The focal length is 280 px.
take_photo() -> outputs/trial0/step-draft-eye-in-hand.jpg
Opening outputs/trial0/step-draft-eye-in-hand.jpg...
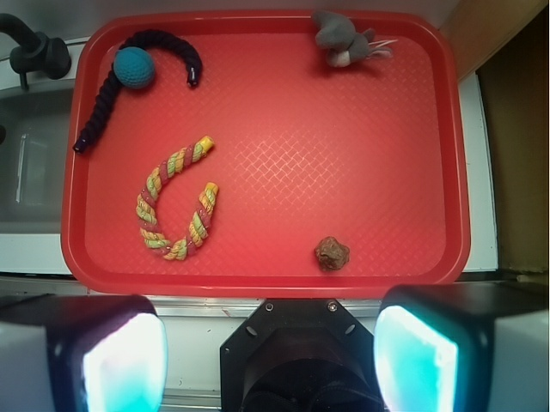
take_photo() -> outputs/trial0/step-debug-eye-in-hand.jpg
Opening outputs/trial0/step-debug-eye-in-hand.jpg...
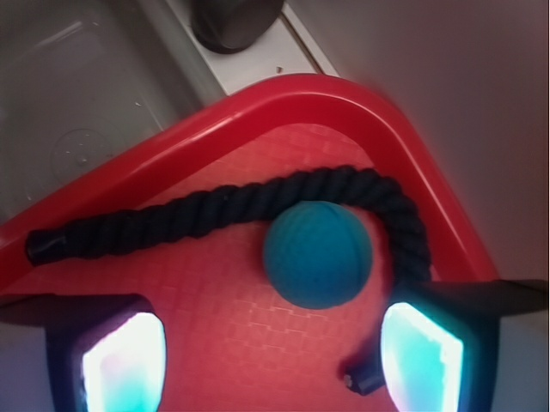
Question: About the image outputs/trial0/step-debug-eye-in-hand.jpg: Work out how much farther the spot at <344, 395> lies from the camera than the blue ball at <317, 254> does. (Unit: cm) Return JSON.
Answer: {"answer_cm": 3}

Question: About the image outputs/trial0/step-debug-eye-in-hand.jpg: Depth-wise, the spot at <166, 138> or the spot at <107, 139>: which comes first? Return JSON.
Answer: {"answer": "spot at <166, 138>"}

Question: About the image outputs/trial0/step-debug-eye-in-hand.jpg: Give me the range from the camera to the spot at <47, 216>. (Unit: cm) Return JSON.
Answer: {"answer_cm": 10}

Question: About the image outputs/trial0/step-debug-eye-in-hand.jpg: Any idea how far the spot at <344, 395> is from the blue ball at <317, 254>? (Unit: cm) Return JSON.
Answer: {"answer_cm": 8}

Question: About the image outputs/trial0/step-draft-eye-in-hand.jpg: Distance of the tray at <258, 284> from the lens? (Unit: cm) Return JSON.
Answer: {"answer_cm": 28}

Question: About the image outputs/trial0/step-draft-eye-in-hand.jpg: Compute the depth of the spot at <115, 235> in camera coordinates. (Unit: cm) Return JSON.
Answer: {"answer_cm": 30}

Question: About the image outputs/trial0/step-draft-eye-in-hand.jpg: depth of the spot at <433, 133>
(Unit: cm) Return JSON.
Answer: {"answer_cm": 30}

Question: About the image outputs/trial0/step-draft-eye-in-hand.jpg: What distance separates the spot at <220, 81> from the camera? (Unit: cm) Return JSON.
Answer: {"answer_cm": 31}

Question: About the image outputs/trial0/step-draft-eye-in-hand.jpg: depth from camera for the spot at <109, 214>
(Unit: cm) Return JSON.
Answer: {"answer_cm": 30}

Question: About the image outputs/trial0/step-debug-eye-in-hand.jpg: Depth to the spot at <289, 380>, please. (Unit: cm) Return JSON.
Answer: {"answer_cm": 13}

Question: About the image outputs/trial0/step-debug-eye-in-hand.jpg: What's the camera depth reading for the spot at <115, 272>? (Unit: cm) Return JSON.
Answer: {"answer_cm": 12}

